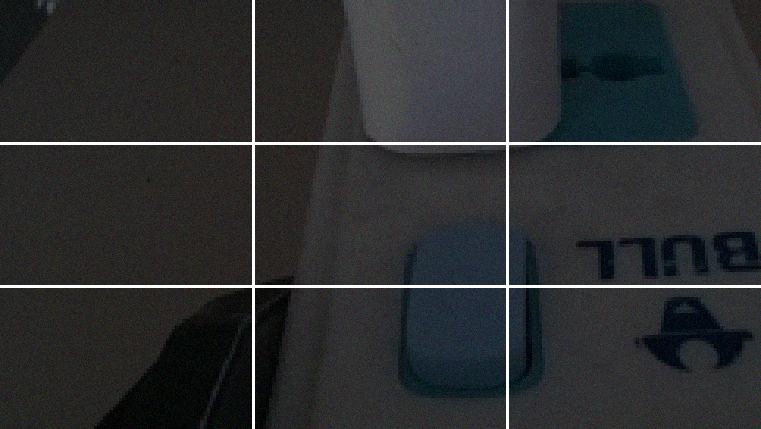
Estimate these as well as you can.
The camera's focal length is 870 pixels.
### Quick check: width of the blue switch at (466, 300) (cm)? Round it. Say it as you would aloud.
One centimetre.

